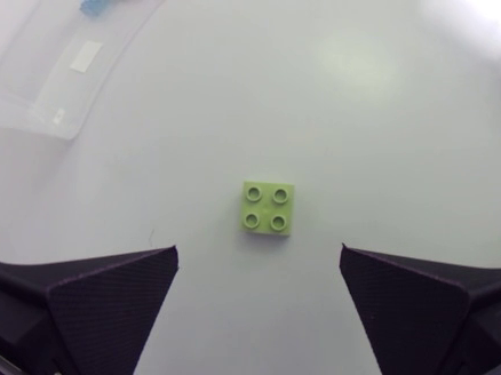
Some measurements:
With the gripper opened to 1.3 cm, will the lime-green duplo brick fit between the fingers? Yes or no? No
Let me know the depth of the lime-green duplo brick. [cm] Estimated at 15.7 cm.
